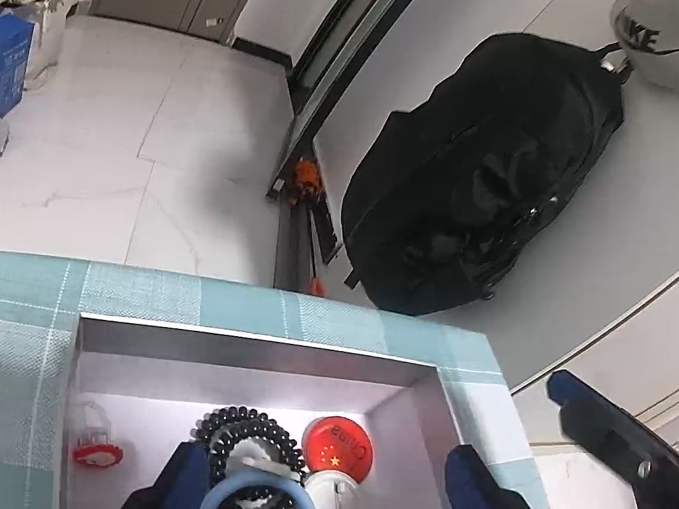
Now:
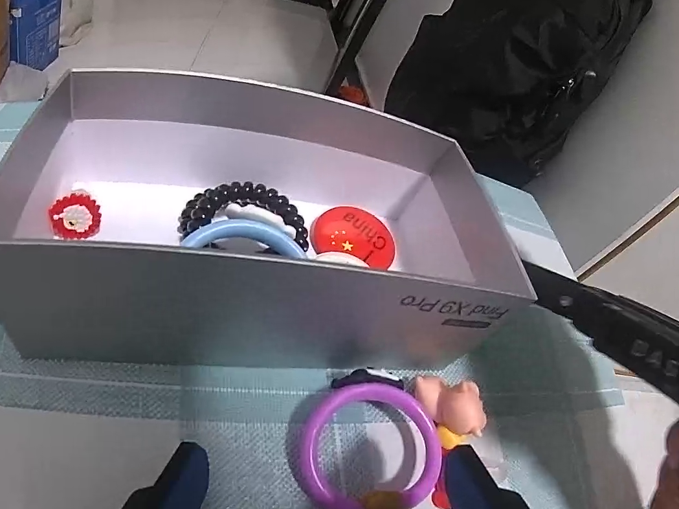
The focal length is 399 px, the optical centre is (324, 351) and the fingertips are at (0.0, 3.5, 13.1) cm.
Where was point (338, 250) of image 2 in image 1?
[327, 468]
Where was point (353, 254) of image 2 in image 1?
[340, 470]
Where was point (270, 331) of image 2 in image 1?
out of view
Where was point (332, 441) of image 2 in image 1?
out of view
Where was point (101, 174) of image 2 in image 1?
[112, 396]
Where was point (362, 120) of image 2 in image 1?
[351, 358]
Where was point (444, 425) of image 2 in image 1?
out of view
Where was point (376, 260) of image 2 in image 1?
[358, 470]
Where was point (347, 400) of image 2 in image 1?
out of view
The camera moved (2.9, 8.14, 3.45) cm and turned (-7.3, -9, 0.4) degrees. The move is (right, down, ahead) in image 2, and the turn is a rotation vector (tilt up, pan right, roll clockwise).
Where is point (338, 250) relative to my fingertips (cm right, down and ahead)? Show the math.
Match in image 1: (327, 468)
Lens distortion: small
Corrected for the turn = (327, 468) rotated by (7.3, 9, -0.4) degrees = (390, 415)
Parallax in y = 415 - 250 = 165 px
Pixels from centre = 415 - 351 = 64 px
Depth = (focal length * move down - pixels from centre * move ahead) / parallax = (399 * 8.14 - 64 * 3.45) / 165 = (3247.86 - 220.8) / 165 = 3027.06 / 165 = 18.3 cm
Right of the camera ≈ 0.7 cm
Down from the camera ≈ -4.8 cm
From the fingertips = (right, down, depth) - fingertips = (0.7, -4.8, 18.3) - (0.0, 3.5, 13.1) = (0.7, -8.3, 5.2) cm
Between the fingers? no
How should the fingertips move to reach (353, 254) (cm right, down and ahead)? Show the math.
Match in image 1: (340, 470)
Lens distortion: small
Corrected for the turn = (340, 470) rotated by (7.3, 9, -0.4) degrees = (403, 418)
Parallax in y = 418 - 254 = 164 px
Pixels from centre = 418 - 351 = 67 px
Depth = (focal length * move down - pixels from centre * move ahead) / parallax = (399 * 8.14 - 67 * 3.45) / 164 = (3247.86 - 231.15) / 164 = 3016.71 / 164 = 18.4 cm
Right of the camera = (x - centre x) * depth / focal length = (353 - 324) * 18.4 / 399 = 1.3 cm
Down from the camera = (y - centre y) * depth / focal length = (254 - 351) * 18.4 / 399 = -4.5 cm
From the fingertips = (right, down, depth) - fingertips = (1.3, -4.5, 18.4) - (0.0, 3.5, 13.1) = (1.3, -8.0, 5.3) cm
Between the fingers? no
